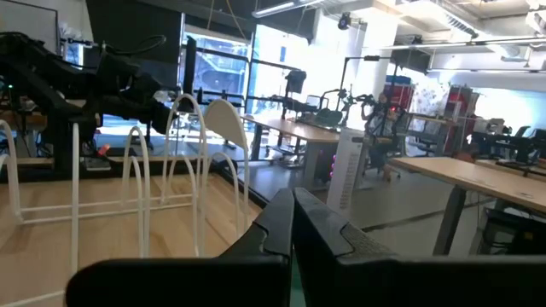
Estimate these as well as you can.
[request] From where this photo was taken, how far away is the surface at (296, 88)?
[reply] approximately 419 cm
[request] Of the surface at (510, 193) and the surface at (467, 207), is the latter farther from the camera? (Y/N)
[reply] Y
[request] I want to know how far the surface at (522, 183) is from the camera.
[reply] approximately 158 cm
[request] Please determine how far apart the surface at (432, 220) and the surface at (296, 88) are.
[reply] approximately 250 cm
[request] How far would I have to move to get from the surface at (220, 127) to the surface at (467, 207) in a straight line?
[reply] approximately 205 cm
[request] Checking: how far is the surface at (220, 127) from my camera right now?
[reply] approximately 45 cm
